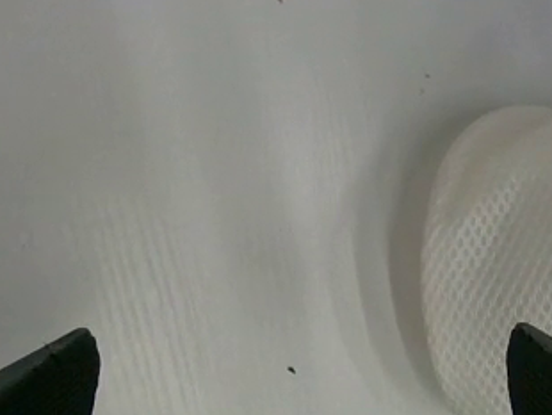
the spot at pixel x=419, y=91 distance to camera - 33.2 centimetres.
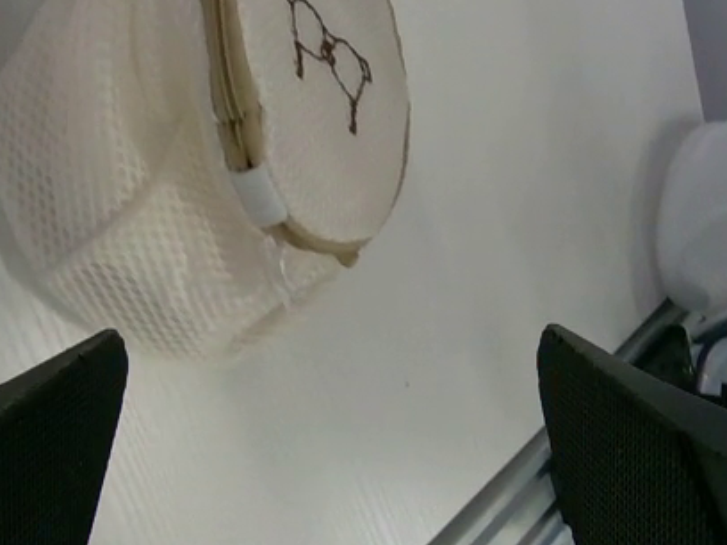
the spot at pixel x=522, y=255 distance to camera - 44.8 centimetres.
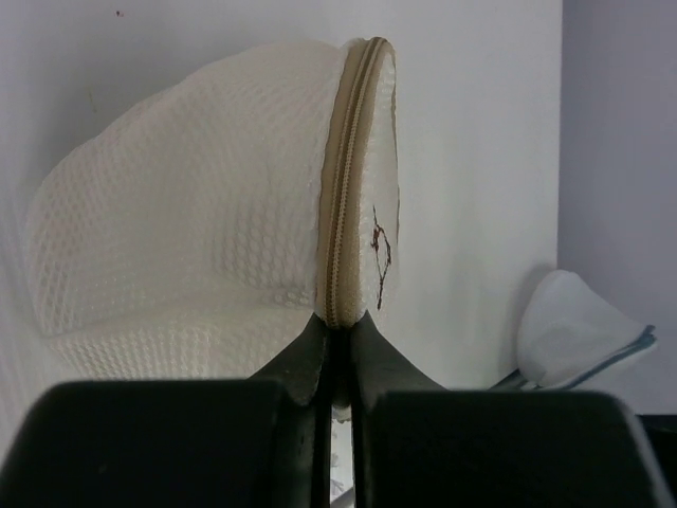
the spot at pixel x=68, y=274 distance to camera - 16.5 centimetres.
